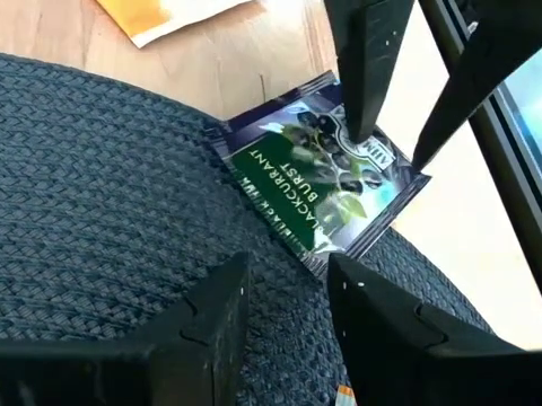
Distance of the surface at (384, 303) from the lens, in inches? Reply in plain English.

Relative to the camera, the surface at (384, 303) sits at a depth of 2.9 inches.

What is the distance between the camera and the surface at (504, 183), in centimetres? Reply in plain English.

The depth of the surface at (504, 183) is 20.6 centimetres.

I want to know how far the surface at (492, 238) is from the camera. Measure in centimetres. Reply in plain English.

The surface at (492, 238) appears at a camera distance of 18.3 centimetres.

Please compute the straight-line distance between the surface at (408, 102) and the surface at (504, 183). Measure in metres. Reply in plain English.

The estimated distance from the surface at (504, 183) to the surface at (408, 102) is 0.068 metres.

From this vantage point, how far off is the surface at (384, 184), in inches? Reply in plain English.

In this image, the depth of the surface at (384, 184) is roughly 6.1 inches.

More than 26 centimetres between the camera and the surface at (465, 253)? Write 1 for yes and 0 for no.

0

